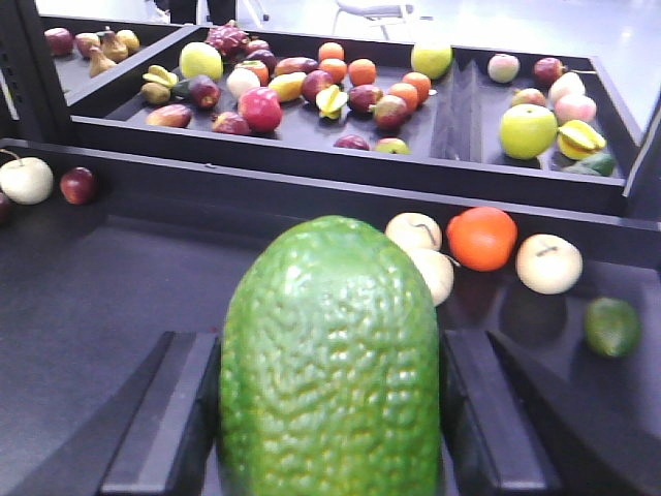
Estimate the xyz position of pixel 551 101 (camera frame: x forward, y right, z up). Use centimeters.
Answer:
(126.3, 54.8, 31.9)

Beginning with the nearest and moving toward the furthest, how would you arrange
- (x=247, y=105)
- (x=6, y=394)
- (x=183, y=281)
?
(x=6, y=394), (x=183, y=281), (x=247, y=105)

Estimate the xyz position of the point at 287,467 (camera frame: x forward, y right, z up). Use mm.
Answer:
(99, -8, -46)

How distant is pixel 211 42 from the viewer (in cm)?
145.1

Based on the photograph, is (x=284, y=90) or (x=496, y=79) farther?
(x=496, y=79)

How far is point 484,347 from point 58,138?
3.533ft

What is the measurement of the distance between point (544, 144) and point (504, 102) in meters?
0.335

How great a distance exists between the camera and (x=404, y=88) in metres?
1.206

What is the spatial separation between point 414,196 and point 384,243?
0.714 metres

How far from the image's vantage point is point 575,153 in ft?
3.482

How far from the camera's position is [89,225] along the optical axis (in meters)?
0.874

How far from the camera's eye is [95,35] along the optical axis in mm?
1571

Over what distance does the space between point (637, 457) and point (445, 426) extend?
0.145 ft

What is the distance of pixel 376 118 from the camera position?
1159mm

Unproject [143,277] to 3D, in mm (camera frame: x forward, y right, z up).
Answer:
(768, -280, -70)

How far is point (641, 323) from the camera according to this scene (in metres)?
0.695

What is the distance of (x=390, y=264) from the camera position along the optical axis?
12.1 centimetres

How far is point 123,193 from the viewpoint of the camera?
95.4 cm

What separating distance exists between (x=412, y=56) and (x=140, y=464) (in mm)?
1485

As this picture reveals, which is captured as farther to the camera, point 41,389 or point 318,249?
point 41,389

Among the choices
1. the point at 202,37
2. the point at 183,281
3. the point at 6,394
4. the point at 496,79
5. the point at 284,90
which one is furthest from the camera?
the point at 202,37

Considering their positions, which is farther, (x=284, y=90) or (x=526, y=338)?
(x=284, y=90)

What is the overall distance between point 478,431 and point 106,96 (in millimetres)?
1306
